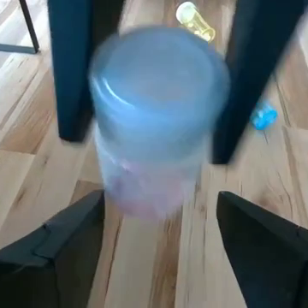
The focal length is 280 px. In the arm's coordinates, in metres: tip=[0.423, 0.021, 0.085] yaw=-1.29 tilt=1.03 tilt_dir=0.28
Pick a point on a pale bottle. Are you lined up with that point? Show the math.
Pale bottle: pixel (159, 120)
Going straight down, the gripper lands at: (166, 204)
Gap right in the picture ≈ -0.005 m
Gap up in the picture ≈ -0.002 m
Picture right, in the arm's axes = (cos(yaw), sin(yaw)) = (cos(-1.29), sin(-1.29)) = (0.277, -0.961)
Picture up, in the arm's axes = (-sin(yaw), cos(yaw)) = (0.961, 0.277)
Move = gap right · picture right + gap up · picture up = -0.005 · (0.277, -0.961) + (-0.002) · (0.961, 0.277) = (-0.003, 0.004) m
New position = tip + move = (0.423, 0.021) + (-0.003, 0.004) = (0.420, 0.025) m
Length of the move = √((-0.003)² + 0.004²) = 0.005 m
Lined up (within 0.02 m)? 0.005 < 0.02, so yes
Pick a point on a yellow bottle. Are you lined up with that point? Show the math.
Yellow bottle: pixel (195, 21)
Going straight down, the gripper lands at: (166, 204)
Gap right in the picture ≈ 0.060 m
Gap up in the picture ≈ 0.309 m
Picture right, in the arm's axes = (cos(yaw), sin(yaw)) = (cos(-1.29), sin(-1.29)) = (0.277, -0.961)
Picture up, in the arm's axes = (-sin(yaw), cos(yaw)) = (0.961, 0.277)
Move = gap right · picture right + gap up · picture up = 0.060 · (0.277, -0.961) + 0.309 · (0.961, 0.277) = (0.314, 0.028) m
New position = tip + move = (0.423, 0.021) + (0.314, 0.028) = (0.737, 0.049) m
Length of the move = √(0.314² + 0.028²) = 0.315 m
Lined up (within 0.02 m)? 0.315 ≥ 0.02, so no
